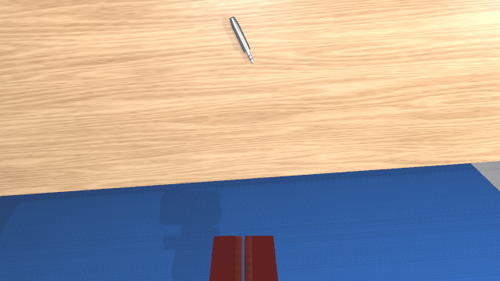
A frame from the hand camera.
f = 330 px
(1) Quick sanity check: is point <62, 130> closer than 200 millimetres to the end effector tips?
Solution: no
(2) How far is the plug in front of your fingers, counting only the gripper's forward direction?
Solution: 260 millimetres forward.
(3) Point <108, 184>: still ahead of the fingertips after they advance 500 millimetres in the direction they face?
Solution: no
